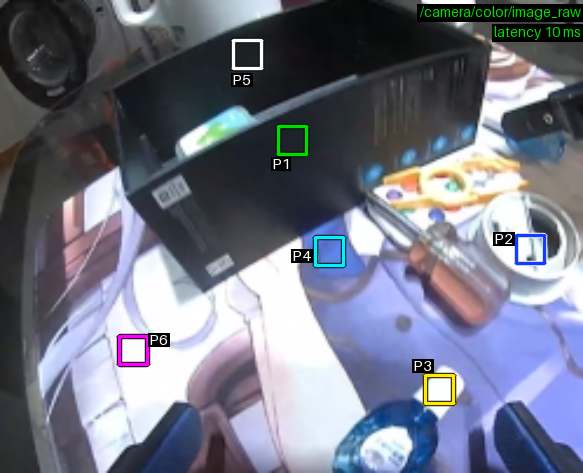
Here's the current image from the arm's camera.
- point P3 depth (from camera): 11.7 centimeters
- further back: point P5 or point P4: Point P5
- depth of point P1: 14.0 centimeters
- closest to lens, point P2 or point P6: Point P2
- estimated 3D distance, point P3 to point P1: 10.8 centimeters
